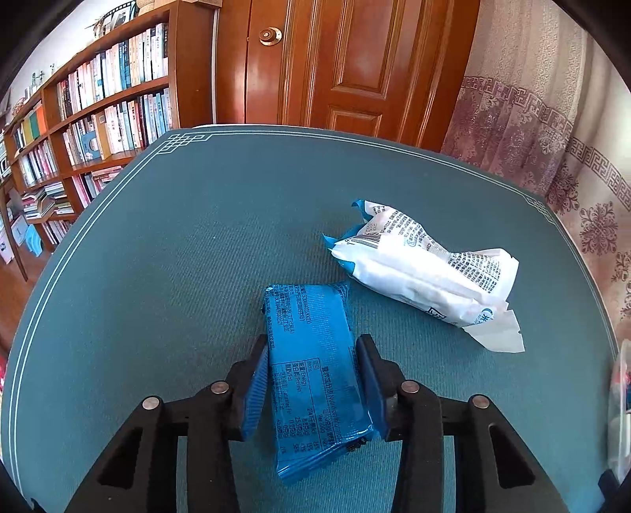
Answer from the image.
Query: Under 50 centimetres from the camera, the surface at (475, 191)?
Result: yes
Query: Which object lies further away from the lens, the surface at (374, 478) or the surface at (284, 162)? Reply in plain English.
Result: The surface at (284, 162).
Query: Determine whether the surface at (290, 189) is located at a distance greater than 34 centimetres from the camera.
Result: no
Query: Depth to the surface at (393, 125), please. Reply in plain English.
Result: It's about 70.6 centimetres away.
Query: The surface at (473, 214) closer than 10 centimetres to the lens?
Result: no
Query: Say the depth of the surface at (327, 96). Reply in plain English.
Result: 64.2 centimetres, roughly.
